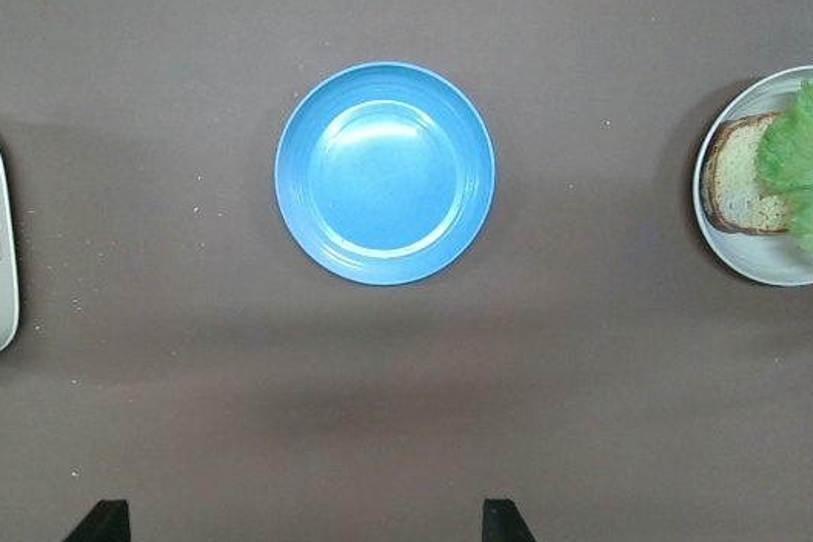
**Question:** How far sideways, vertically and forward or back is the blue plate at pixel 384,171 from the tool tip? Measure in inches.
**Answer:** Reaching the blue plate at pixel 384,171 means the fingers travel 1.7 inches to the right, 5.2 inches up and 16.0 inches forward.

